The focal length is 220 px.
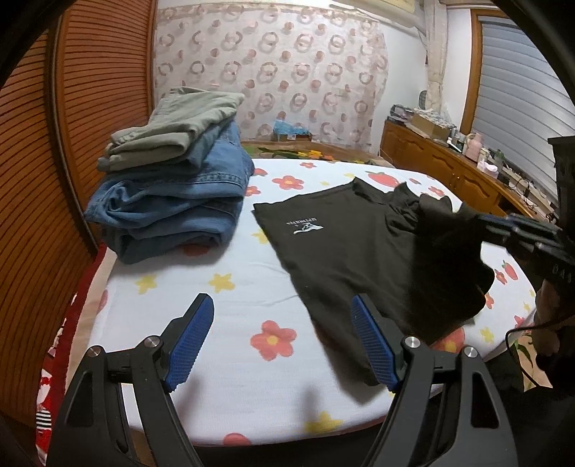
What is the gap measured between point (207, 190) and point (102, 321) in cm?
16.9

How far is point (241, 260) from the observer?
228 millimetres

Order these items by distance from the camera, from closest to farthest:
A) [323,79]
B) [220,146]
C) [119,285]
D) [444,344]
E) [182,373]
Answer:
1. [182,373]
2. [444,344]
3. [119,285]
4. [220,146]
5. [323,79]

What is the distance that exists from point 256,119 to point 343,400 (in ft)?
7.00

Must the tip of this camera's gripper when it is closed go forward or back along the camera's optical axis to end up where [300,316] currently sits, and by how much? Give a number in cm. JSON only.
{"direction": "forward", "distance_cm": 5.3}

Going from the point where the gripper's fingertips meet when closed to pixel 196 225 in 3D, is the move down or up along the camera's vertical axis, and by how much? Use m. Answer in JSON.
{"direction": "up", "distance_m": 0.050}

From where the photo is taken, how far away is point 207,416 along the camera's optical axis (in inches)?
4.33

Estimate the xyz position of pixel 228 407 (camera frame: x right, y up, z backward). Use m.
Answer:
(-0.037, -0.115, -0.118)

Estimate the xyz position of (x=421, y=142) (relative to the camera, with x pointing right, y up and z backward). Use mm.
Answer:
(1181, 837, -1464)

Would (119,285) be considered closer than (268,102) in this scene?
Yes

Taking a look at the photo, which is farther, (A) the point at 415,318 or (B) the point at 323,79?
(B) the point at 323,79

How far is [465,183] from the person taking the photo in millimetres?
1075

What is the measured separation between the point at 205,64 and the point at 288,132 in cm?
103.5

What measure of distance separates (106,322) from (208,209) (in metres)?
0.16

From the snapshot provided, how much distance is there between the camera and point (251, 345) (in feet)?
0.52

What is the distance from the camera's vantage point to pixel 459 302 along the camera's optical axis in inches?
7.33

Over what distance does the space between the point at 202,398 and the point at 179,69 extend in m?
2.27

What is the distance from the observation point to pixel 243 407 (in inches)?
4.70

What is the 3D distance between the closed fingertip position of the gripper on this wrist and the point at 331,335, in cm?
6.8

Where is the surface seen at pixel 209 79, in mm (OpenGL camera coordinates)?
(-649, 1449, -1518)

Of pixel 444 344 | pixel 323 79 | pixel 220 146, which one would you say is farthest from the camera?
pixel 323 79

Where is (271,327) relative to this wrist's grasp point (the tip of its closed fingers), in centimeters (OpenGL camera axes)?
(-0.9, -3.6, -4.3)

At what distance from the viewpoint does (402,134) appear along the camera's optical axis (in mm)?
1687

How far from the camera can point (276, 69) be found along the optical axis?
1.53 m

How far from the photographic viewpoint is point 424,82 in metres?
1.56

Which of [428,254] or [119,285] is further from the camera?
[428,254]

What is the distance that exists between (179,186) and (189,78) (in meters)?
2.05
